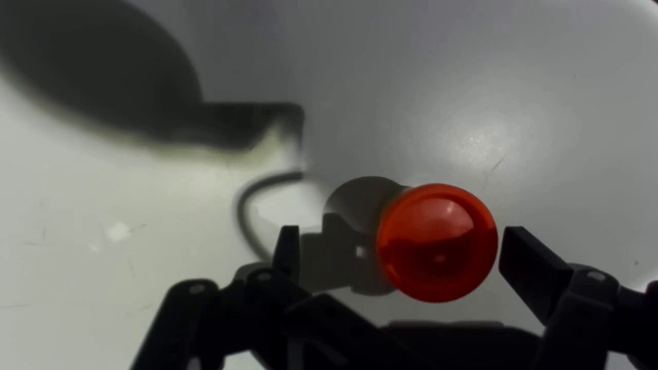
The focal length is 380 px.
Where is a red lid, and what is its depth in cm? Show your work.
Location: (437, 235)
Endpoints: (377, 243), (497, 243)
Size in the image = 497 − 377 = 120 px
Real size ≈ 5.1 cm
Distance = focal length × real size / size in the image = 380 × 5.1 / 120 = 16.1 cm
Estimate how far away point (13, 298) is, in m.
0.215
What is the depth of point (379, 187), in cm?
21.1
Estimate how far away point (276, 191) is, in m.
0.210
